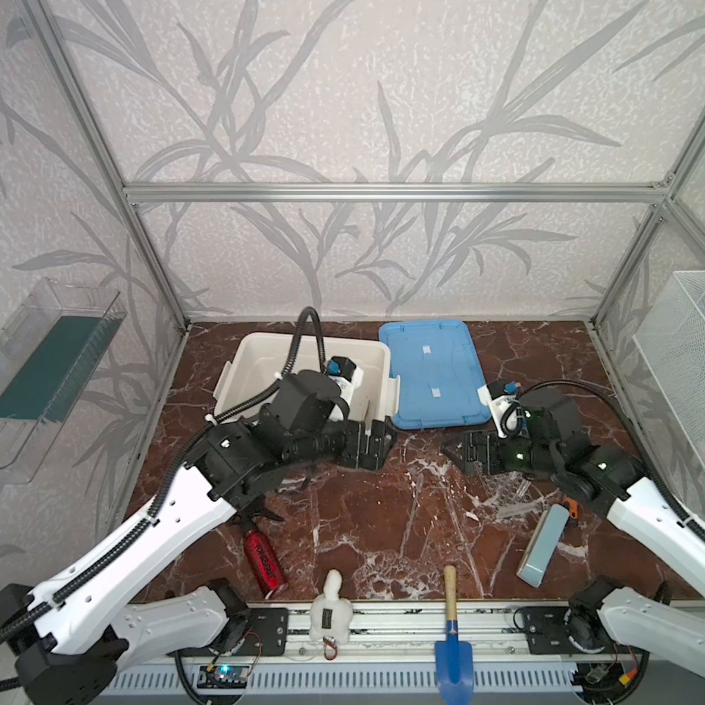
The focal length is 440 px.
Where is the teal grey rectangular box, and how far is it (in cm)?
(532, 567), 78.0 cm
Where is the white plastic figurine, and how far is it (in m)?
(331, 614), 0.737 m
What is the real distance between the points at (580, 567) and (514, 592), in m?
0.139
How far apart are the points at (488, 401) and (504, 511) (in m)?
0.303
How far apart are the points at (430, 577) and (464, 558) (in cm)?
7.4
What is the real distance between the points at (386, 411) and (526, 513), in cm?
35.8
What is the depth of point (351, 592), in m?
0.798
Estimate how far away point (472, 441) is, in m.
0.668
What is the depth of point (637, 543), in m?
0.515
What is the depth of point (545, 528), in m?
0.814
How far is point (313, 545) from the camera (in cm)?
84.9
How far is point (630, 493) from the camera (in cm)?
50.9
